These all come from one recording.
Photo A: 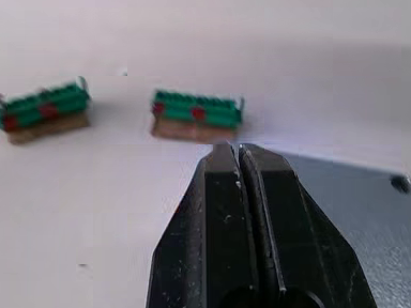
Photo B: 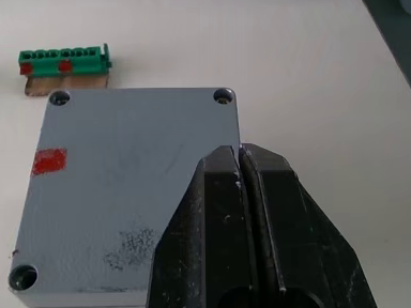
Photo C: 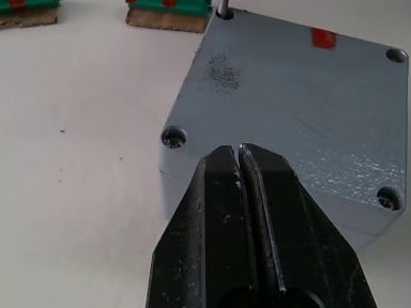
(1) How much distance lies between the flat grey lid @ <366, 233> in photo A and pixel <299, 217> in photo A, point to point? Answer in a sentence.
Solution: The distance from the flat grey lid @ <366, 233> in photo A to pixel <299, 217> in photo A is 0.082 m.
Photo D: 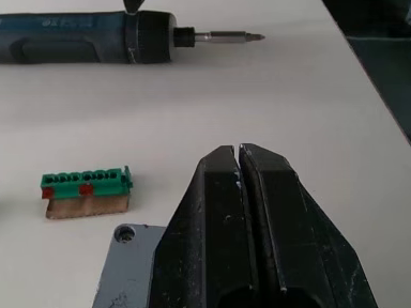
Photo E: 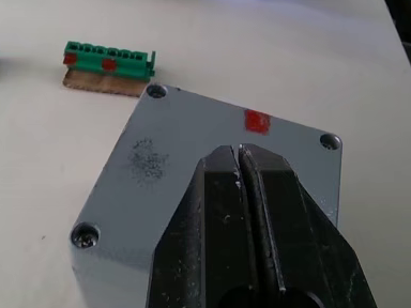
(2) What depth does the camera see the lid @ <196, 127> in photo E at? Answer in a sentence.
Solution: Relative to the camera, the lid @ <196, 127> in photo E sits at a depth of 0.148 m.
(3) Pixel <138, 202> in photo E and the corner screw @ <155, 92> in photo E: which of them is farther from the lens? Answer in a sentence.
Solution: Depth comparison of pixel <138, 202> in photo E and the corner screw @ <155, 92> in photo E: the farther is the corner screw @ <155, 92> in photo E.
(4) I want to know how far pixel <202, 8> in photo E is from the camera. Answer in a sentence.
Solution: Pixel <202, 8> in photo E appears at a camera distance of 0.281 m.
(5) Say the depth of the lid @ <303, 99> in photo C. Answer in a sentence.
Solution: The range from the camera to the lid @ <303, 99> in photo C is 0.142 m.
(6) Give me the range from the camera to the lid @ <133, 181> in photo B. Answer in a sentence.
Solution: Relative to the camera, the lid @ <133, 181> in photo B sits at a depth of 0.140 m.
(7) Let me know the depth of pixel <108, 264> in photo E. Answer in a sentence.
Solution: The estimated depth of pixel <108, 264> in photo E from the camera is 0.117 m.
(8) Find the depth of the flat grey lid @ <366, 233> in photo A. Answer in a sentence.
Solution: The depth of the flat grey lid @ <366, 233> in photo A is 0.140 m.
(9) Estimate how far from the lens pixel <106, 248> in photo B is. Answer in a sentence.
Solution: Pixel <106, 248> in photo B appears at a camera distance of 0.128 m.
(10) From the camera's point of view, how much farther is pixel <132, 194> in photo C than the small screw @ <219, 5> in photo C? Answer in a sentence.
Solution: Seen from the camera, pixel <132, 194> in photo C lies further off than the small screw @ <219, 5> in photo C by about 0.023 m.
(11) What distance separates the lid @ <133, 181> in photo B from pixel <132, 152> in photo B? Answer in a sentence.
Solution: Pixel <132, 152> in photo B lies at a distance from the lid @ <133, 181> in photo B of about 0.011 m.
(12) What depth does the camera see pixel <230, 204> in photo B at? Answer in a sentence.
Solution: In camera coordinates, pixel <230, 204> in photo B has a depth of 0.070 m.
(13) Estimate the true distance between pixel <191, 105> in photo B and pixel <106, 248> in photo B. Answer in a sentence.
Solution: A string stretched from pixel <191, 105> in photo B to pixel <106, 248> in photo B would measure 0.060 m.
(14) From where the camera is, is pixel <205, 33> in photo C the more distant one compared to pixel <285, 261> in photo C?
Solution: Yes.
